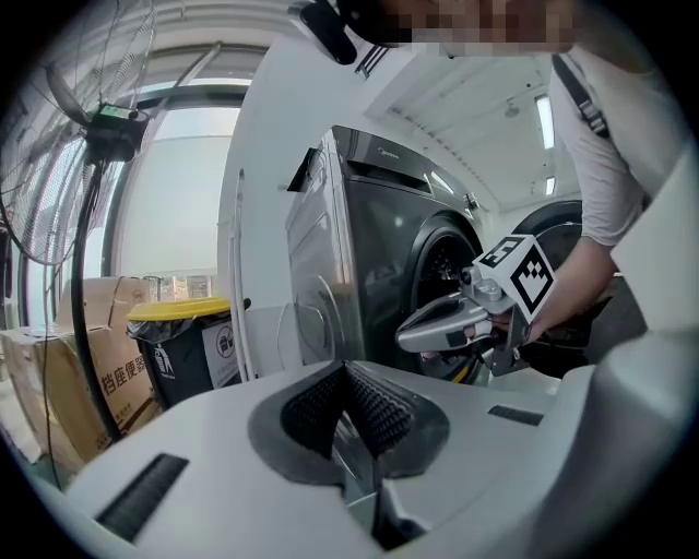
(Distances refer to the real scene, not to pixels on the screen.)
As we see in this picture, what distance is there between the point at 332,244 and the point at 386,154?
0.658 ft

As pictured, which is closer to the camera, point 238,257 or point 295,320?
point 238,257

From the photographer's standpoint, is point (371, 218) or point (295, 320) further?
point (295, 320)

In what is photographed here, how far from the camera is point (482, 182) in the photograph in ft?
9.832

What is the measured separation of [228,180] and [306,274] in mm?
845

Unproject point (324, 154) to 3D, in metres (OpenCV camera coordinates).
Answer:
(-0.042, -0.229, 0.255)

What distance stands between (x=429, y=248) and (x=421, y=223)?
0.190 feet

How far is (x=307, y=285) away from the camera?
1.377 feet

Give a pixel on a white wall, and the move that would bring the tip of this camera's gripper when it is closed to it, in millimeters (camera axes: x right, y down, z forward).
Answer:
(269, 143), offset (-533, -968, 740)

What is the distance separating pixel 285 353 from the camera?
2.061ft

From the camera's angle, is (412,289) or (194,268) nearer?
(412,289)

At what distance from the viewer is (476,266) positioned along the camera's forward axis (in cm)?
17.6

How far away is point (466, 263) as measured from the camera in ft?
1.424

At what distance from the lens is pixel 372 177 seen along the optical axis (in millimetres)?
242

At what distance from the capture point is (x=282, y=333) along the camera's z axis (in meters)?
0.635

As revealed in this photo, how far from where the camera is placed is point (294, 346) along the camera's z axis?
64.7cm

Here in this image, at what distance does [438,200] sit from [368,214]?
0.202 meters

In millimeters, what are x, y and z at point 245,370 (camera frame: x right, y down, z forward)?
(-338, 297, 452)
